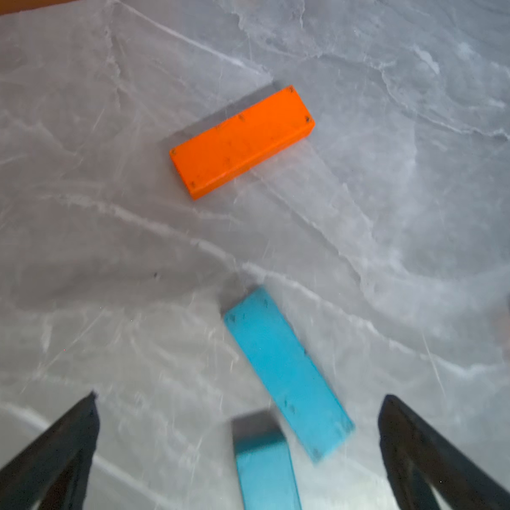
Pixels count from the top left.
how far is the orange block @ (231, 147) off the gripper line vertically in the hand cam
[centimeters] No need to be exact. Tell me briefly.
Around 6 centimeters up, I think.
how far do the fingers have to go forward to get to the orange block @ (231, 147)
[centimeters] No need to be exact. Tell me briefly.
Around 12 centimeters to go.
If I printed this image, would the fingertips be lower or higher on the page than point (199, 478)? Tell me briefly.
The fingertips are higher in the image.
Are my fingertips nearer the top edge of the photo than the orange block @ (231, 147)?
No.
